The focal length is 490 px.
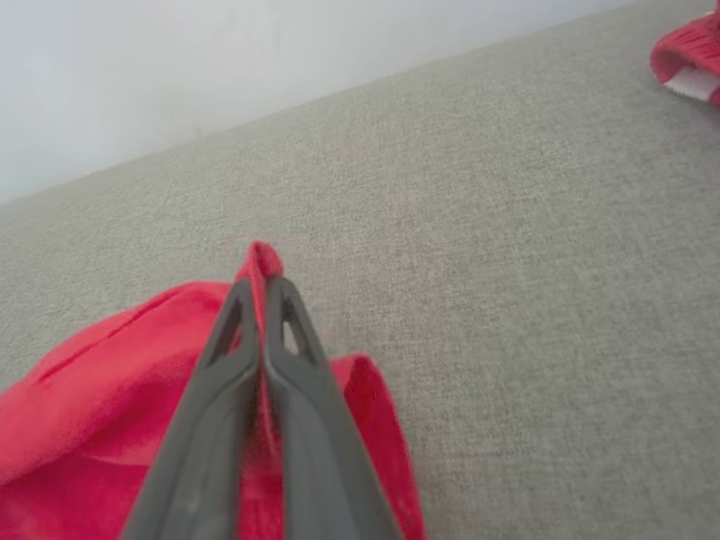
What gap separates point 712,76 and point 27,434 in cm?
26.2

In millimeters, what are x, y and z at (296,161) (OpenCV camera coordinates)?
(-31, -53, 234)

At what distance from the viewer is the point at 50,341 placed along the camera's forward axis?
19.7 centimetres

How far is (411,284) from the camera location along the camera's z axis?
16.9 cm

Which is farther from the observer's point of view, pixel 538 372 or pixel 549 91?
pixel 549 91

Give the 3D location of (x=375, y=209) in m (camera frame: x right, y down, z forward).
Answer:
(0.006, -0.024, 0.197)

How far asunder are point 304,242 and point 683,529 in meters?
0.137

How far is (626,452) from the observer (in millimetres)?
125

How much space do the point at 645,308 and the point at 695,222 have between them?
0.036 metres

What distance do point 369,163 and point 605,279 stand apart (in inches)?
4.11

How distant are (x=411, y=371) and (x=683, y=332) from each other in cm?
7.0

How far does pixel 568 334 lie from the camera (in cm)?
14.6

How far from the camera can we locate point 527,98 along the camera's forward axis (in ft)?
0.717

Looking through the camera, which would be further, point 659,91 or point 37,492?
point 659,91

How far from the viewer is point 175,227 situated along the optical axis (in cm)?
22.5

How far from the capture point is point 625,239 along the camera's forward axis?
0.161 m

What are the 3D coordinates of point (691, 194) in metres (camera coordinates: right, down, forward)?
(0.102, -0.024, 0.166)

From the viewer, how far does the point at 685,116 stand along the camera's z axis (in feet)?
0.616

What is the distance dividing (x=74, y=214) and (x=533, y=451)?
262 mm

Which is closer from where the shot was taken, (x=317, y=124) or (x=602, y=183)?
(x=602, y=183)

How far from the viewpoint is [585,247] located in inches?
6.41
